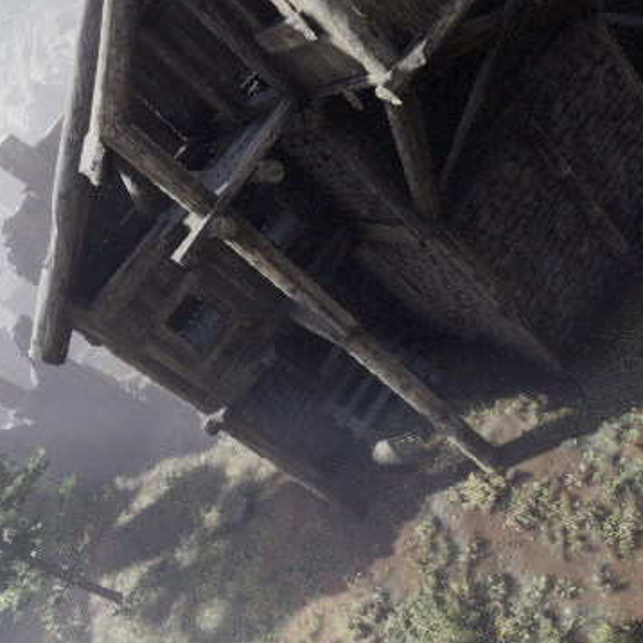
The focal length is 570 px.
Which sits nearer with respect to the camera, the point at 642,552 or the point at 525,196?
the point at 642,552

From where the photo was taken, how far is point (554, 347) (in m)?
10.8

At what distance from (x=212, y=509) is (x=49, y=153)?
15.4 meters

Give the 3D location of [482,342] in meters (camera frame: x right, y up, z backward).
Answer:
(3.75, -0.46, -13.11)

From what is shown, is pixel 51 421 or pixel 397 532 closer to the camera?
pixel 397 532

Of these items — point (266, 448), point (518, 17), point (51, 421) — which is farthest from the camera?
point (51, 421)

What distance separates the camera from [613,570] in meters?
8.35

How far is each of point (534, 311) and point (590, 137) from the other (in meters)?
3.42

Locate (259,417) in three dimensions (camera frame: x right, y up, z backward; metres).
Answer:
(-1.44, -2.28, -14.04)

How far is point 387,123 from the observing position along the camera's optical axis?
869 cm

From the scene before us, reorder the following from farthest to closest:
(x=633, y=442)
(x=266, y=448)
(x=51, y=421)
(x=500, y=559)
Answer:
(x=51, y=421), (x=266, y=448), (x=500, y=559), (x=633, y=442)

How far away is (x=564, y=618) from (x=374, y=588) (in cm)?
410

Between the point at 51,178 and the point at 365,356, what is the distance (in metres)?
18.9

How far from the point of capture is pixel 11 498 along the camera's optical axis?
56.5ft

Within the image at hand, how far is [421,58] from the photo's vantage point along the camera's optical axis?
5.93 metres

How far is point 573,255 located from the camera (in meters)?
10.6

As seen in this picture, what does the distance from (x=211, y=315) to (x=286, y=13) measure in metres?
9.06

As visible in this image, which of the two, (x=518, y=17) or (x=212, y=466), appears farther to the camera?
(x=212, y=466)

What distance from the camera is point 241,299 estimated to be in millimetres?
11007

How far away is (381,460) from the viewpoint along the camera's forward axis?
13.1 metres

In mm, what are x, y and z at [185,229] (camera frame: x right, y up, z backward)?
(-2160, 1511, -9408)

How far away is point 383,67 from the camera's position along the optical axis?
243 inches

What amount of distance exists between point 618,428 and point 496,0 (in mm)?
7417
